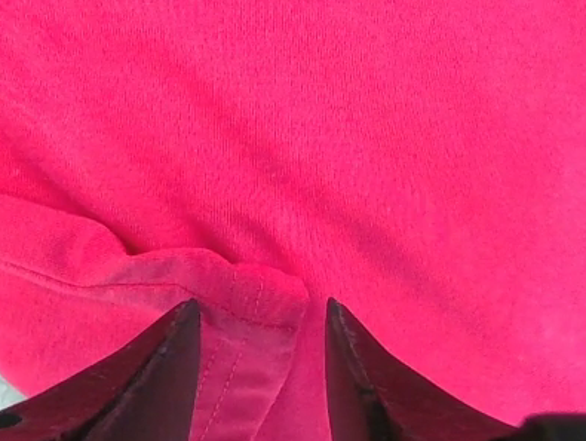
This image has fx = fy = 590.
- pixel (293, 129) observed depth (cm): 14.1
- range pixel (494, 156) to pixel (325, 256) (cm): 5.1
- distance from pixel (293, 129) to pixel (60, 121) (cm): 5.5
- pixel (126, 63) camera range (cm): 13.3
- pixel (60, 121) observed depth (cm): 13.6
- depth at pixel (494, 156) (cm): 15.1
